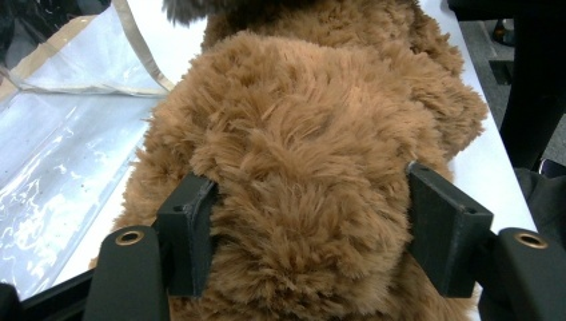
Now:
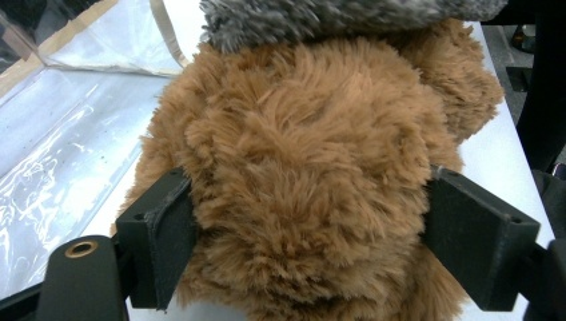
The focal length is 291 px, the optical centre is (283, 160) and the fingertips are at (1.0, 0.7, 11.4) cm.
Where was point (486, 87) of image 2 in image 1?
[468, 102]
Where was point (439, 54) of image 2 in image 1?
[417, 69]
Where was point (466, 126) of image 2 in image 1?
[450, 141]
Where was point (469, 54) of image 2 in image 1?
[447, 59]
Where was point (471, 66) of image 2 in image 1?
[451, 81]
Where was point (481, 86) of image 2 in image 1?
[462, 100]
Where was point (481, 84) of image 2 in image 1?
[462, 99]
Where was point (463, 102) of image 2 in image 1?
[444, 116]
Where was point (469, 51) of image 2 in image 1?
[447, 55]
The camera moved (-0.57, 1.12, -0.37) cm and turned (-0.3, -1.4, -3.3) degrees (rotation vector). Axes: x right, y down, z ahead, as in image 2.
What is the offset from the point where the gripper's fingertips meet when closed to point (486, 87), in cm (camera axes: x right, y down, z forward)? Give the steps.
Same point in image 1: (468, 102)
Lens distortion: small
Corrected for the turn = (468, 102) rotated by (0.3, 1.4, 3.3) degrees = (481, 111)
Parallax in y = 111 − 87 = 24 px
Pixels from centre = 111 − 160 = -49 px
Depth = (focal length × move down − pixels from centre × move ahead) ÷ parallax = (291 × 1.12 − (-49) × (-0.37)) ÷ 24 = (325.92 − 18.13) ÷ 24 = 307.79 ÷ 24 = 12.8 cm
Right of the camera ≈ 9.1 cm
Down from the camera ≈ -3.3 cm
From the fingertips = (right, down, depth) − fingertips = (9.1, -3.3, 12.8) − (1.0, 0.7, 11.4) = (8.1, -4.0, 1.4) cm
Would the fingertips close on that exact spot? no
